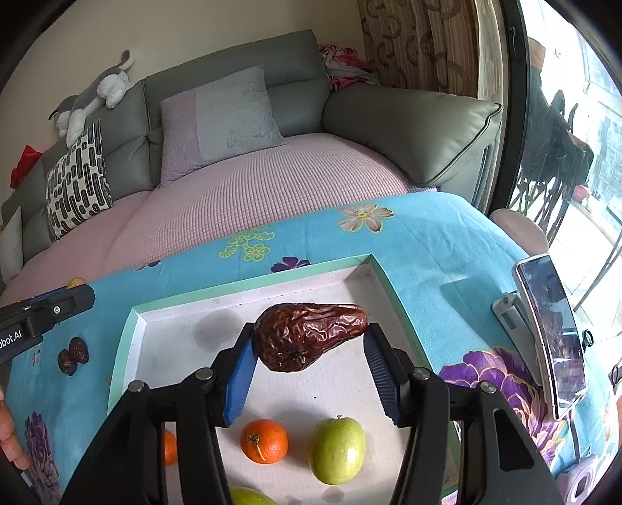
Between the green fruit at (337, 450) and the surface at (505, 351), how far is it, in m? 0.176 m
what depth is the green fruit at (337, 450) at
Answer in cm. 11.2 cm
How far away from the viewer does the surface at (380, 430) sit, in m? 0.144 m
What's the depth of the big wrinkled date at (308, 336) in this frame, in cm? 10.1 cm
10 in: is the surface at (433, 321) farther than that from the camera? No
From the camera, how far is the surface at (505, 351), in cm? 15.7 cm
